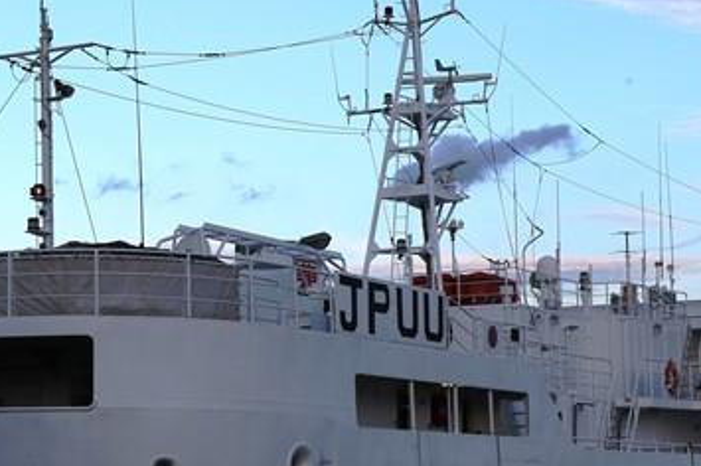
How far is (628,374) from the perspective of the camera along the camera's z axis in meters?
38.7

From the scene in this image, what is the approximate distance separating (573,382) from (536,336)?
1.93 meters

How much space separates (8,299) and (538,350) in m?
15.5

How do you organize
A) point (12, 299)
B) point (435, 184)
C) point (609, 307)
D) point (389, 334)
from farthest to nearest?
1. point (609, 307)
2. point (435, 184)
3. point (389, 334)
4. point (12, 299)

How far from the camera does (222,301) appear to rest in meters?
22.5

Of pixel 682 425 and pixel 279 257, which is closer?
pixel 279 257

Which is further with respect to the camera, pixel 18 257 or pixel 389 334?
pixel 389 334

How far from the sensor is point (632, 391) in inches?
1509

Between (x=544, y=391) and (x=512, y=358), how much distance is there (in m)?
1.17

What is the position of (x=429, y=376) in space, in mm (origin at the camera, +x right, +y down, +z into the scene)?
(1240, 2250, 26544)

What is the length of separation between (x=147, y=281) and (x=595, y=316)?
1875 cm

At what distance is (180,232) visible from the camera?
2485cm

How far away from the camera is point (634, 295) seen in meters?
40.4

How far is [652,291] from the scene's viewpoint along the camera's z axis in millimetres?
41340

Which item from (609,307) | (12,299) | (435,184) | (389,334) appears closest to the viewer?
(12,299)

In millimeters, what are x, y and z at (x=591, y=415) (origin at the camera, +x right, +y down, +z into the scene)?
(4964, 3763, 34919)

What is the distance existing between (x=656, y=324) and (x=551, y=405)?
33.4 ft

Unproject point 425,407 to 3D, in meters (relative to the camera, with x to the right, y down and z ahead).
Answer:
(1.23, 2.88, 27.83)

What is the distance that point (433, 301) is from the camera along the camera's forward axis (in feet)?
89.7

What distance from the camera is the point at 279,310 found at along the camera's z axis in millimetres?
23803

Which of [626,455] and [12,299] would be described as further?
[626,455]

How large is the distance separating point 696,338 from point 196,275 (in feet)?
72.7

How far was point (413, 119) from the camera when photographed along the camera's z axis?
31.9m
